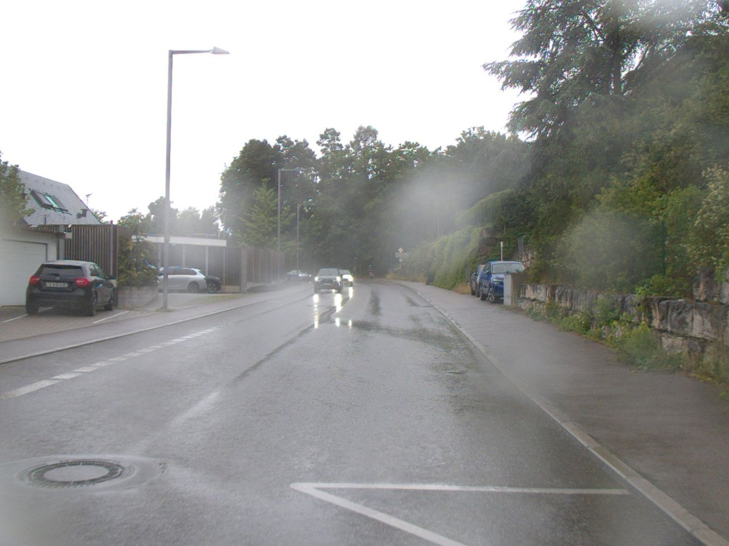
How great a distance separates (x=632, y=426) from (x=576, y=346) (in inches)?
298

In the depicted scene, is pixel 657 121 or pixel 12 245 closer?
pixel 657 121

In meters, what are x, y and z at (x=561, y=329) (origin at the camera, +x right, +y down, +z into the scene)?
(4.65, 1.28, 18.72)

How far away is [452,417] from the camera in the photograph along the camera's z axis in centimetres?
839

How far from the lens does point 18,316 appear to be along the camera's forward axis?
21.4 m

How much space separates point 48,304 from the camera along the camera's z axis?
69.7 feet

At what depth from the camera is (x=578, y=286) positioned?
68.9 ft

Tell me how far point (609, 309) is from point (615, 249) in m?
1.31

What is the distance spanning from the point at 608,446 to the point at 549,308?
14726 millimetres

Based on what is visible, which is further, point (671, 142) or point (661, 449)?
point (671, 142)

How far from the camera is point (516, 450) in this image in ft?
22.9

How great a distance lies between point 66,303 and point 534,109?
18921 millimetres

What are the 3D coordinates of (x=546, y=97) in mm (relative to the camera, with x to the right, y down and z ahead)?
(6877, -6339, 29909)

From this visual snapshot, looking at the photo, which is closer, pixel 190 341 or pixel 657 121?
pixel 190 341

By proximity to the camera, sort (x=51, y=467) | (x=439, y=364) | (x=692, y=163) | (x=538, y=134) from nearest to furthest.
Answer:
(x=51, y=467) < (x=439, y=364) < (x=692, y=163) < (x=538, y=134)

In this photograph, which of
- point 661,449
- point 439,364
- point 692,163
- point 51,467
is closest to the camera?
point 51,467

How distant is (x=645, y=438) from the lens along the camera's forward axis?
7.21m

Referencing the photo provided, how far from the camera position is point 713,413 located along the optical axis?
829 cm

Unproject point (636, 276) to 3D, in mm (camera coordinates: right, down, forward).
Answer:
(5538, 62, 16169)

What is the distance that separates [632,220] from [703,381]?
19.3ft

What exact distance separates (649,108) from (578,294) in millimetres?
7647

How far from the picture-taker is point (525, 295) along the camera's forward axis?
2660 centimetres

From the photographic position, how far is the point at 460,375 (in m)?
11.9
